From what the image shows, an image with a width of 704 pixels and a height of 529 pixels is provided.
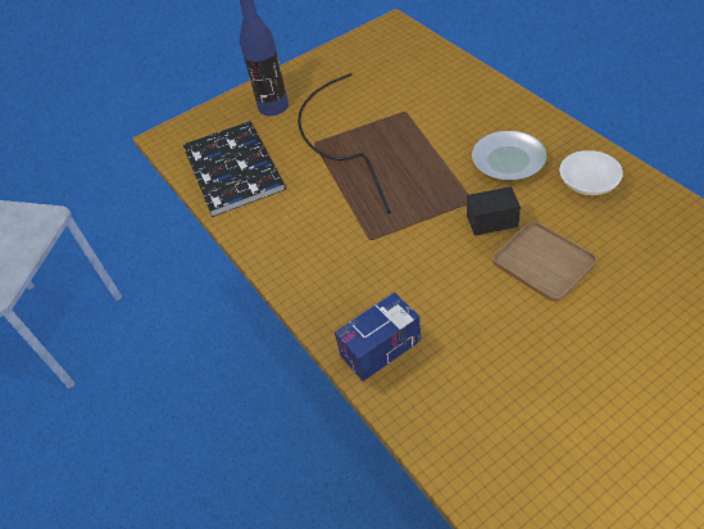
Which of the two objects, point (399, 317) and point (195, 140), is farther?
point (195, 140)

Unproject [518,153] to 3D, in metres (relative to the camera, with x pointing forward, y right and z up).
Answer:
(1.465, 0.361, 0.239)

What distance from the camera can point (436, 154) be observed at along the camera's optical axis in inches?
58.92

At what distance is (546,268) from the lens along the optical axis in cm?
125.7

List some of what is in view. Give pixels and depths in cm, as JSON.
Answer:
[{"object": "box", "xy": [378, 335], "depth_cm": 111.9}, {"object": "bowl", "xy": [590, 172], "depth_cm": 140.2}, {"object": "tray", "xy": [544, 261], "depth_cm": 127.0}, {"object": "book", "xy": [232, 168], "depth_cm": 152.3}]

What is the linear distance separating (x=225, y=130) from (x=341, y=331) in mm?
700

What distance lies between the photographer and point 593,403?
3.529ft

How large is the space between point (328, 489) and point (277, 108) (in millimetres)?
1110

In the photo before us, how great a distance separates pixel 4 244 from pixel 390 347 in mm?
1574

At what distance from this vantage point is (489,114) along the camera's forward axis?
1565 mm

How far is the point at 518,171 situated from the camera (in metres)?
1.430

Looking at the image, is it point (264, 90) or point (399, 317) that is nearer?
point (399, 317)

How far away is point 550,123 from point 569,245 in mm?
366

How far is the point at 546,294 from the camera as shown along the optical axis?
120.9 centimetres

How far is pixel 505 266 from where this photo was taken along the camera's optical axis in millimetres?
1273

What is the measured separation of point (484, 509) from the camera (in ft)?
3.249

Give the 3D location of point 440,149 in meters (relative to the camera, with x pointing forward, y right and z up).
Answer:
(1.509, 0.197, 0.254)
